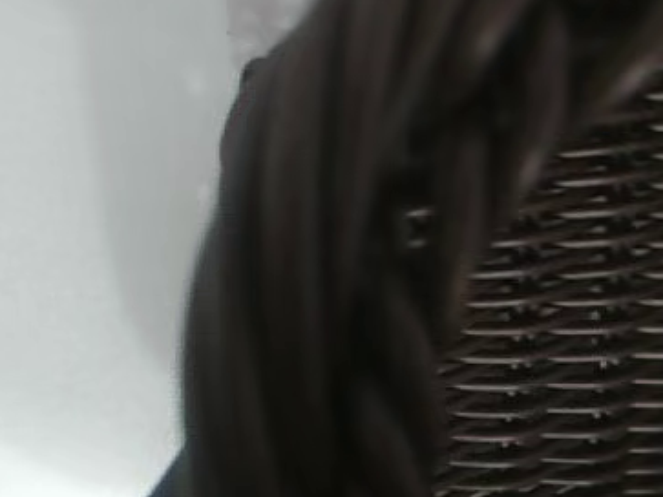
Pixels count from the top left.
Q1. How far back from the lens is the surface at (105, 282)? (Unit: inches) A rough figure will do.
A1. about 8 inches

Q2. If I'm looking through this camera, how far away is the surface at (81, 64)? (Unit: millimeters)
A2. about 185 millimeters

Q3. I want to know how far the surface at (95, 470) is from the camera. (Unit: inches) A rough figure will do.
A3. about 8 inches

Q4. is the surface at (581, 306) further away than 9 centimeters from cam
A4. yes

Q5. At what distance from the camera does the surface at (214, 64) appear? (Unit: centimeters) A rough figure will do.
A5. about 19 centimeters

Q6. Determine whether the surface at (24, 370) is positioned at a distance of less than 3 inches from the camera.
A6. no

